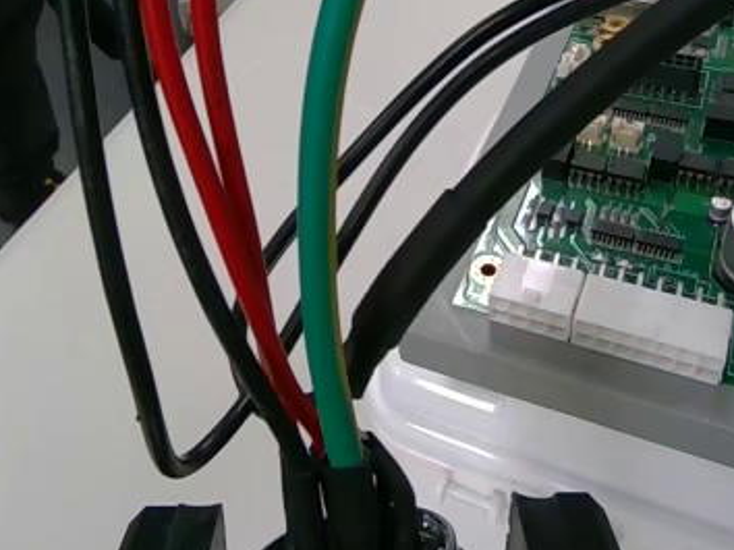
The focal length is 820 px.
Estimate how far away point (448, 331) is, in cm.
18.5
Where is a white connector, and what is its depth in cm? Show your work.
Pixel: (519, 291)
Edge pixels: (494, 284), (574, 305)
Apparent size = √((574 - 494)² + (305 - 284)²) = 83 px
True size ≈ 1.8 cm
Distance from the camera = focal length × true size / apparent size = 820 × 1.8 / 83 = 17.8 cm
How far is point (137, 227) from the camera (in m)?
0.427
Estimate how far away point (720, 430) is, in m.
0.162
